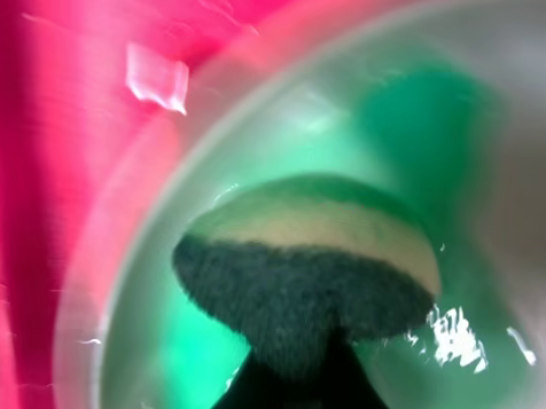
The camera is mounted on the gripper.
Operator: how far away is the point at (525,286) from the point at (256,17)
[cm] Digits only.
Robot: 9.5
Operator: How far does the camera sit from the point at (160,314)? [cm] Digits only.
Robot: 8.9
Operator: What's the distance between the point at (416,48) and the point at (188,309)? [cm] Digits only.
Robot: 7.7
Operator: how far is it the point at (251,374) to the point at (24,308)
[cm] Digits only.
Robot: 6.4
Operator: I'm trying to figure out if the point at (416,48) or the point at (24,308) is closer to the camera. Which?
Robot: point at (416,48)
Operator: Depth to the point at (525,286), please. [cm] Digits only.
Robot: 9.3
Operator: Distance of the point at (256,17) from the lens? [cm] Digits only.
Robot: 7.9
